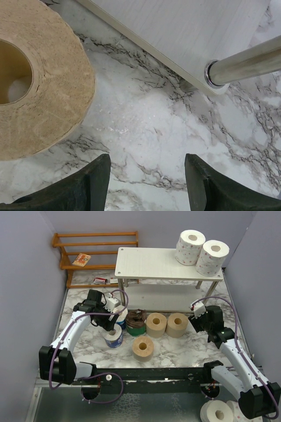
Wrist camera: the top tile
Q: How far do I shift left or right to line up with the tan roll at (37, 92) in inches? Use signs: + is right.
A: -2.7
Q: how far is the silver shelf leg at (275, 51) in front of gripper along the direction its pointing
(Unit: inches)
A: 2.2
Q: On which side, left or right, of the fingers is the silver shelf leg at (275, 51)?
A: right
